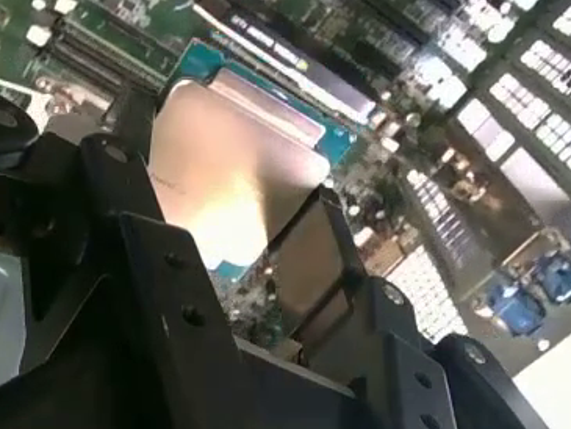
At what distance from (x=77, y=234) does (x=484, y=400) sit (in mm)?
72

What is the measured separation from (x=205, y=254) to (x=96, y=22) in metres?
0.189

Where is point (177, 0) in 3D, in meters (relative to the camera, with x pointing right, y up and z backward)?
(-0.053, 0.105, -0.294)

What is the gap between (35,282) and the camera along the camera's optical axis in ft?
0.323

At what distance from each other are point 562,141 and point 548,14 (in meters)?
0.084

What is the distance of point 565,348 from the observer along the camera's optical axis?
0.788ft

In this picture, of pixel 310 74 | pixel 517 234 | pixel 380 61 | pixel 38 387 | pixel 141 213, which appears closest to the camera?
pixel 38 387

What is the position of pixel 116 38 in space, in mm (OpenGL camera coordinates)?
(-85, 88, -299)

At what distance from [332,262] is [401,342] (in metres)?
0.035

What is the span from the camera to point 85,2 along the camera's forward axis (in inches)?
11.34

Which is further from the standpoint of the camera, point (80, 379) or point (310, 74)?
point (310, 74)

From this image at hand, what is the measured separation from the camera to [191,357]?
0.234 ft

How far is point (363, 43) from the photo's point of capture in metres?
0.318

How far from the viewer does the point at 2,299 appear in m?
0.347

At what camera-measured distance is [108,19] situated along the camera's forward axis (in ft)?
0.961

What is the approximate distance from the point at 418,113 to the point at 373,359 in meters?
0.266

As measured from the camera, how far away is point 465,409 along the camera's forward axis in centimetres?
10.9

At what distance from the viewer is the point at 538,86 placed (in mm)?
303

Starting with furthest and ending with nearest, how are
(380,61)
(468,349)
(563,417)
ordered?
1. (563,417)
2. (380,61)
3. (468,349)

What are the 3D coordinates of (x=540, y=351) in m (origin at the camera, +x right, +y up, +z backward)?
(0.098, -0.053, -0.256)

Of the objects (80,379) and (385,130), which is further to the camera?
(385,130)

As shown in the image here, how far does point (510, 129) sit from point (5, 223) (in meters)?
0.260

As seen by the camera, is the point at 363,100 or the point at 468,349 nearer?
the point at 468,349
